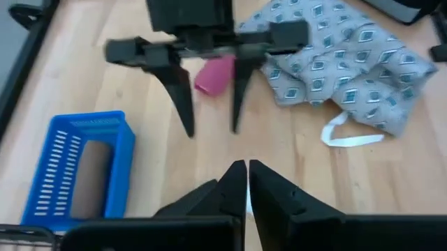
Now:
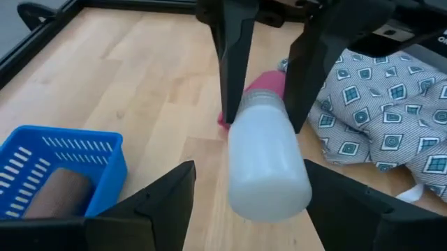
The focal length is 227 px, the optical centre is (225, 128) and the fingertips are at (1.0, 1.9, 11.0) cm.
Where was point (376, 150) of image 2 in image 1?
[308, 92]
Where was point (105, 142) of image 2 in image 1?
[113, 118]
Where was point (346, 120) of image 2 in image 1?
[287, 71]
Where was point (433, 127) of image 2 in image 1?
[351, 67]
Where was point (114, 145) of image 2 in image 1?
[120, 119]
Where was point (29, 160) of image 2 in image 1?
[66, 138]
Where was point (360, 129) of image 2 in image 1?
[297, 77]
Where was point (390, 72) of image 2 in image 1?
[323, 24]
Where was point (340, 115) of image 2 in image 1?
[283, 67]
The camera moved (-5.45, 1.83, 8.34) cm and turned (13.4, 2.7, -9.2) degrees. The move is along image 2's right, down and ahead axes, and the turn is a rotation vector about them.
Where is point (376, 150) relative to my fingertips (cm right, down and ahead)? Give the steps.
Match in image 1: (308, 92)
Lens distortion: small
Without the rotation = (308, 92) rotated by (-13.4, -2.7, 9.2) degrees = (296, 158)
Disparity in x = 296 - 376 = -80 px
Pixels from centre = 296 - 225 = 71 px
Depth = (focal length × move right - pixels from centre × move ahead) / disparity = (227 × (-5.45) - 71 × 8.34) / (-80) = (-1237.15 - 592.14) / (-80) = -1829.29 / (-80) = 22.9 cm
Right of the camera ≈ 15.4 cm
Down from the camera ≈ 2.3 cm
Offset = (right, down, depth) - fingertips = (15.4, 2.3, 22.9) - (1.0, 1.9, 11.0) = (14.4, 0.4, 11.9) cm
Would closing now pinch that exact spot? no
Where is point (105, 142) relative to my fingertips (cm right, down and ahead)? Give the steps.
Match in image 1: (113, 118)
Lens distortion: small
Without the rotation = (113, 118) rotated by (-13.4, -2.7, 9.2) degrees = (97, 152)
Disparity in y = 152 - 142 = 10 px
Pixels from centre = 152 - 128 = 24 px
Depth = (focal length × move down - pixels from centre × move ahead) / disparity = (227 × 1.83 - 24 × 8.34) / 10 = (415.41 - 200.16) / 10 = 215.25 / 10 = 21.5 cm
Right of the camera = (x - centre x) × depth / focal length = (105 - 225) × 21.5 / 227 = -11.4 cm
Down from the camera = (y - centre y) × depth / focal length = (142 - 128) × 21.5 / 227 = 1.3 cm
Offset = (right, down, depth) - fingertips = (-11.4, 1.3, 21.5) - (1.0, 1.9, 11.0) = (-12.4, -0.6, 10.5) cm
Would closing now pinch that exact spot? no
